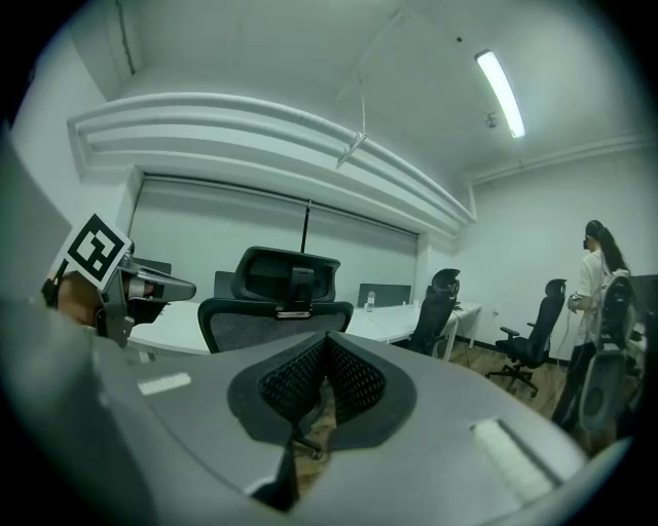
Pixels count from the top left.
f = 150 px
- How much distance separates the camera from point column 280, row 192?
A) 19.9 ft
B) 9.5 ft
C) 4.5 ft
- C
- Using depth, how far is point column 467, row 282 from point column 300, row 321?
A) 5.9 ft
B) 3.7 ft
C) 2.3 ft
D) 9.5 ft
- D
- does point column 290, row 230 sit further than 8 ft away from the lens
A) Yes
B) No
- B
